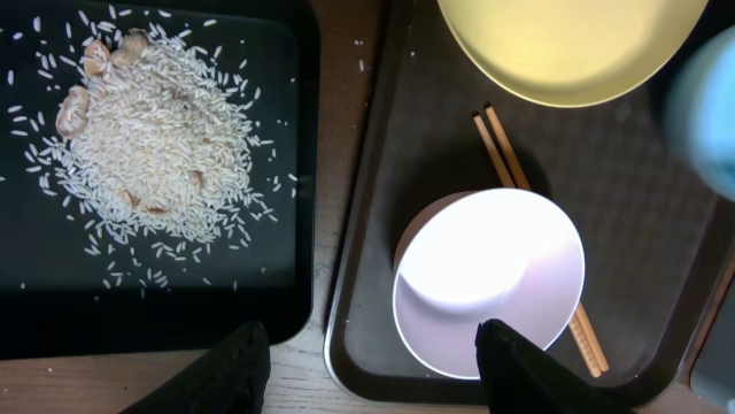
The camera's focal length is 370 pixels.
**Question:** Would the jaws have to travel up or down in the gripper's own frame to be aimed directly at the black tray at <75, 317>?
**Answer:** Shift down.

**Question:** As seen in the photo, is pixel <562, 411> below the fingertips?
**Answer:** Yes.

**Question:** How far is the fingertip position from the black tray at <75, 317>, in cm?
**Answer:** That's about 20.9 centimeters.

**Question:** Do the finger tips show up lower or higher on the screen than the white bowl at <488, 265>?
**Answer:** The finger tips are lower in the 2D image.

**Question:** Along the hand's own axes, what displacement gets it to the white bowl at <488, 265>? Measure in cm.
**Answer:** Shift 8.4 centimeters to the right, 7.9 centimeters down and 14.7 centimeters forward.

